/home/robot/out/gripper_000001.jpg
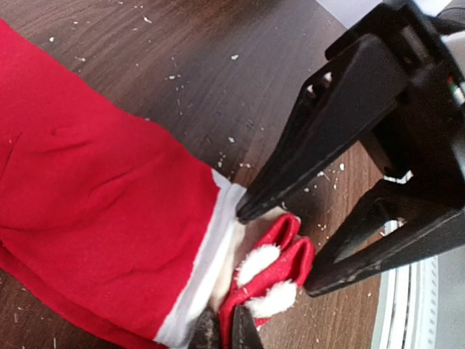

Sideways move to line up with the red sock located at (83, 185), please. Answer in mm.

left by 52

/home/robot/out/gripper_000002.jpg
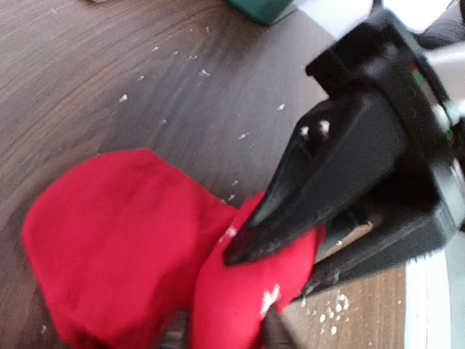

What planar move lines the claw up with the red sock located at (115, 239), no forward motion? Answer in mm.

left by 40, up by 31

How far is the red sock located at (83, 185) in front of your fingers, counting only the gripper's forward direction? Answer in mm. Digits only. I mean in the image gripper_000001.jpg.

15

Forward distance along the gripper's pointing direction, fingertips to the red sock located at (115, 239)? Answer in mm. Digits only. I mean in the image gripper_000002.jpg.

9

